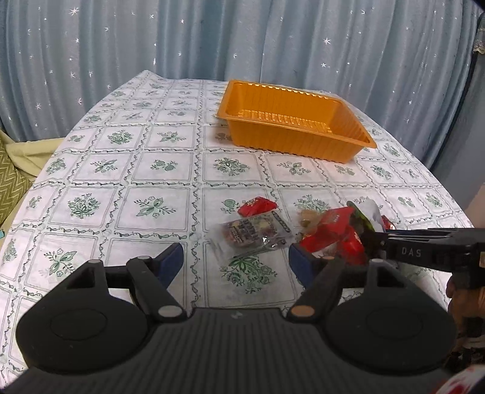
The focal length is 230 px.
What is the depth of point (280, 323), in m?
0.055
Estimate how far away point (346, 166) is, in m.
0.378
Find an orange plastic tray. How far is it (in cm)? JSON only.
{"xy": [315, 137], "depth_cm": 33.5}
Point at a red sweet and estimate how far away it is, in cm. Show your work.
Pixel: (258, 205)
Edge pixels: (238, 210), (273, 201)
Apparent size = √((273 - 238)² + (210 - 201)²) = 36 px
Physical size ≈ 4.2 cm
Depth = focal length × physical size / apparent size = 230 × 4.2 / 36 = 26.8 cm
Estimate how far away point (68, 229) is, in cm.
21.1
